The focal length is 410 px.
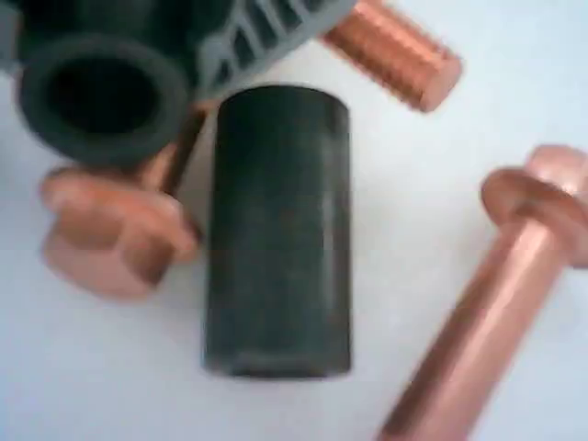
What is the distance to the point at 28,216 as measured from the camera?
0.142 metres

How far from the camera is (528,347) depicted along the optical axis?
0.164 m

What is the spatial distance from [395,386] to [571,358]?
0.236ft

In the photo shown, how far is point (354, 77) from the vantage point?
13.7 cm

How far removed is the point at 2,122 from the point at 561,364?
0.222 metres

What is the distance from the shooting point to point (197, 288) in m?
0.153

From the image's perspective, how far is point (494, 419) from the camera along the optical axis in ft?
0.561

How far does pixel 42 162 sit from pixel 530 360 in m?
0.195

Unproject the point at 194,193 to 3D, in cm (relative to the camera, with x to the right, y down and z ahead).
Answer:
(-3.9, -1.0, 14.5)

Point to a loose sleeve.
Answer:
(277, 231)

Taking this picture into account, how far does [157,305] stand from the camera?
0.153m

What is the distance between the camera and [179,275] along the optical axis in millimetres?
151

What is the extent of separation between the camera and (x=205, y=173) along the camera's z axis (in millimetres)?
144

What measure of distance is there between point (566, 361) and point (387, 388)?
0.239 feet

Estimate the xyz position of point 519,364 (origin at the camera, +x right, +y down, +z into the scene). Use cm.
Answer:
(8.5, 5.7, 16.5)
